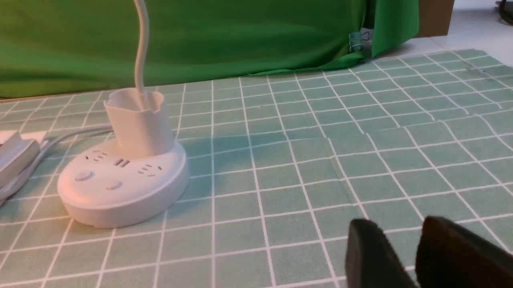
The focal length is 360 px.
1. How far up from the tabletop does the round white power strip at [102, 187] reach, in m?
It stands 0.033 m high.
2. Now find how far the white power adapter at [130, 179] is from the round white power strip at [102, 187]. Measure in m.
That's roughly 0.027 m.
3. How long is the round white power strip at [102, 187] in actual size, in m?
It measures roughly 0.130 m.
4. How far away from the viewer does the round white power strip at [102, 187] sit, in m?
About 0.360 m.
